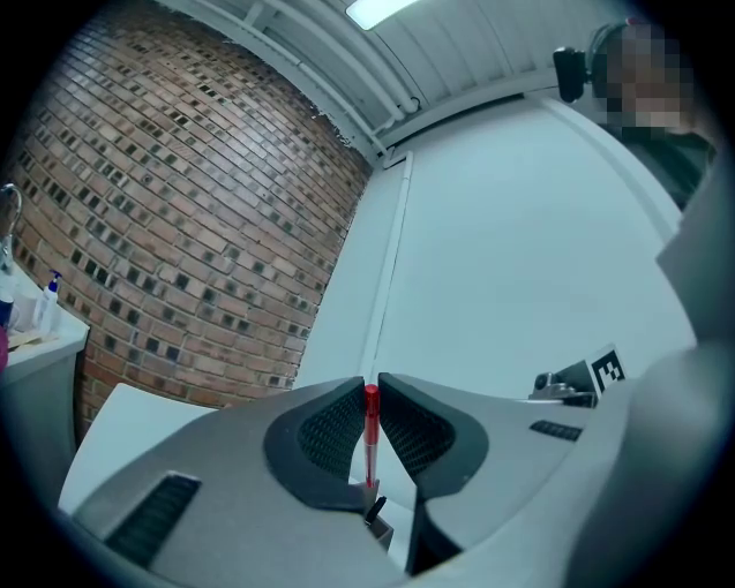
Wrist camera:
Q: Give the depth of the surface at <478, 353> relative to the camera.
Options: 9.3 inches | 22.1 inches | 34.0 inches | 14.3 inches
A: 14.3 inches
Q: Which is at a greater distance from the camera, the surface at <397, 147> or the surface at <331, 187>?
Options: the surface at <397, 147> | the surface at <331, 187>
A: the surface at <397, 147>
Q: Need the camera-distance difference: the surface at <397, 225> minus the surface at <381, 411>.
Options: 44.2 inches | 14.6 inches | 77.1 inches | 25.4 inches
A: 25.4 inches
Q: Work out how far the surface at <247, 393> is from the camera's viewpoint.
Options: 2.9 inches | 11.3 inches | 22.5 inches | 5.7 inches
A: 22.5 inches
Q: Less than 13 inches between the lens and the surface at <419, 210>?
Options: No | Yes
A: No
